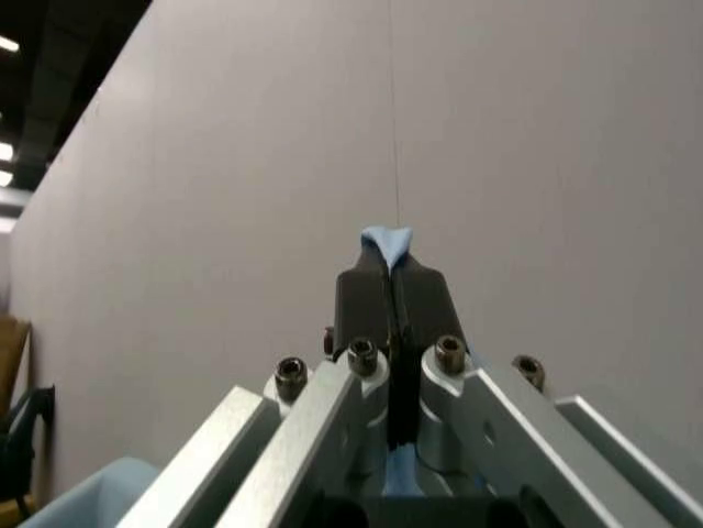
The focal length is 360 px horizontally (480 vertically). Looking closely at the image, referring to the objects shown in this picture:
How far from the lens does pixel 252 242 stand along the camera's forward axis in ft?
2.876

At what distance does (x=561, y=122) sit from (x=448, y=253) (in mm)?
196

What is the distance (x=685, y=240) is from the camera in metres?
0.371

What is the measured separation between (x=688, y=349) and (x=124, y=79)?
6.478 ft

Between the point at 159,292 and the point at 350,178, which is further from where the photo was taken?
the point at 159,292

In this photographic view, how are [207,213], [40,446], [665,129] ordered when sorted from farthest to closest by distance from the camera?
1. [40,446]
2. [207,213]
3. [665,129]

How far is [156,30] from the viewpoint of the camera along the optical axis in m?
1.368

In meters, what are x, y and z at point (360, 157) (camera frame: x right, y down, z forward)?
(0.023, -0.150, 0.662)

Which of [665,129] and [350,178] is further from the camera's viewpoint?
[350,178]

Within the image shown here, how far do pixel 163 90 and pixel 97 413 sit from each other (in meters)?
1.159

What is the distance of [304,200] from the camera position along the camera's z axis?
29.64 inches

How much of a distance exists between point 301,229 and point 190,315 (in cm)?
51.7

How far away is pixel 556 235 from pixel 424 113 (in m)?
0.247

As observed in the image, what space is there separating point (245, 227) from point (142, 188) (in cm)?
73.6

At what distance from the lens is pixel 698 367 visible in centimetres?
36.0

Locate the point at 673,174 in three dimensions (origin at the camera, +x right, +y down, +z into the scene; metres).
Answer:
(0.351, -0.074, 0.379)

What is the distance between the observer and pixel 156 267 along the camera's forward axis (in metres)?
1.249

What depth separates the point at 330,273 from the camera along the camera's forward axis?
69.9 centimetres

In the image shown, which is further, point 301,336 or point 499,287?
point 301,336

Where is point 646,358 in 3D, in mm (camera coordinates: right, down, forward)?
(329, 76, 387)

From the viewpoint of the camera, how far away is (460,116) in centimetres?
53.8

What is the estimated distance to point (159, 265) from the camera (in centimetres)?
122.9

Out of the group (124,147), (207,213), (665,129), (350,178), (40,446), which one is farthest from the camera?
(40,446)
